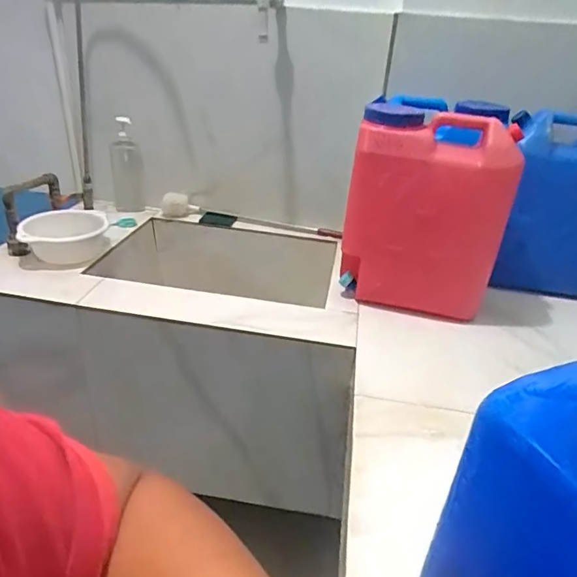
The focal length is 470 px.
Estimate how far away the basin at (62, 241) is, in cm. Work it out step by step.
Edge pixels: (16, 234), (108, 229)
True span ≈ 24.0 cm
Span in pixels = sqrt((108 - 16)^2 + (234 - 229)^2) = 92 px
Distance from the camera = focal length * true span / span in pixels = 470 * 24.0 / 92 = 122.6 cm
